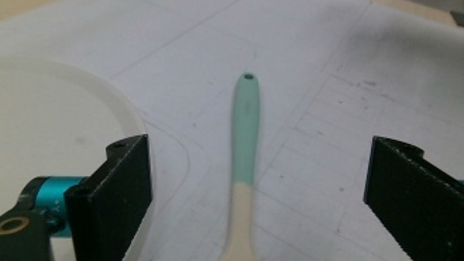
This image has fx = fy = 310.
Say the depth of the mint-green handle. 21.5 centimetres
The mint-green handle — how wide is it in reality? 1.6 centimetres
